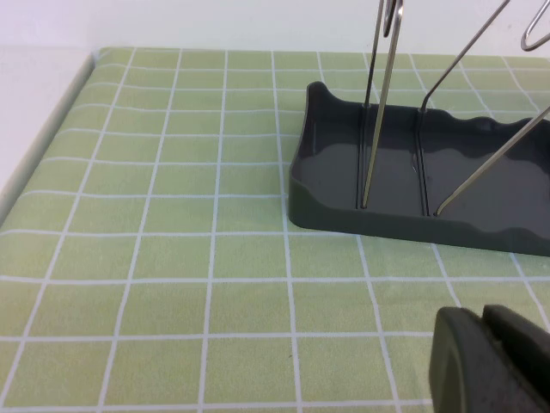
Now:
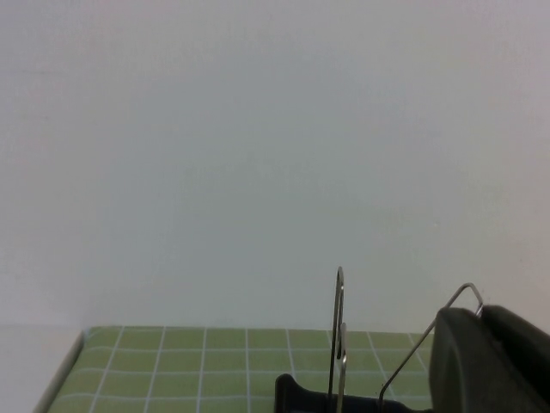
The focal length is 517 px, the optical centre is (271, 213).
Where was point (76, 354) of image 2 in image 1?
[88, 73]
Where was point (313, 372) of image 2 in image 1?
[347, 90]
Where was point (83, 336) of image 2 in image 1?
[93, 57]
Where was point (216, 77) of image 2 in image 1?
out of view
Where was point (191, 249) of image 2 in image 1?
out of view
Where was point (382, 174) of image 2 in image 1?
out of view
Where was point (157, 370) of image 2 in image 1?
[176, 87]
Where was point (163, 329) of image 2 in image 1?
[180, 52]
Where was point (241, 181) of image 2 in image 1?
out of view
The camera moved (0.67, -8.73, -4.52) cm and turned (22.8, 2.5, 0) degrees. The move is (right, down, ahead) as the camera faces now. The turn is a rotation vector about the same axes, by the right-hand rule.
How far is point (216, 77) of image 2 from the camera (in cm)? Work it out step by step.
In image 1: out of view, so can't triangulate
Depth by eye ≈ 54.1 cm
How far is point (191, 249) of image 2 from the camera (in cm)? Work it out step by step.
In image 1: out of view, so can't triangulate
Depth by eye ≈ 61.7 cm
